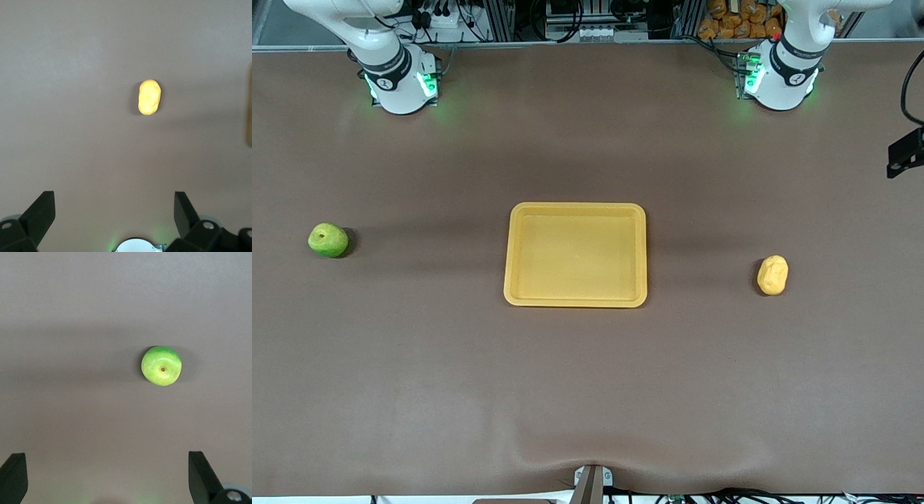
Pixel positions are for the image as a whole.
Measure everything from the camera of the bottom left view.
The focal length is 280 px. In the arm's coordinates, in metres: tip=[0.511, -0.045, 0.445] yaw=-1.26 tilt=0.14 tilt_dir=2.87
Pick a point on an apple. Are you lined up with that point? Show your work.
Apple: at (161, 365)
Where the gripper would land: (134, 338)
Gap right in the picture ≈ 0.057 m
Gap up in the picture ≈ -0.048 m
Picture right, in the arm's axes = (cos(yaw), sin(yaw)) = (cos(-1.26), sin(-1.26)) = (0.306, -0.952)
Picture up, in the arm's axes = (-sin(yaw), cos(yaw)) = (0.952, 0.306)
Move = gap right × picture right + gap up × picture up = 0.057 × (0.306, -0.952) + (-0.048) × (0.952, 0.306) = (-0.028, -0.069) m
New position = tip + move = (0.511, -0.045) + (-0.028, -0.069) = (0.483, -0.114) m
Distance to move = √((-0.028)² + (-0.069)²) = 0.074 m
Lined up (within 0.02 m)? 0.074 ≥ 0.02, so no
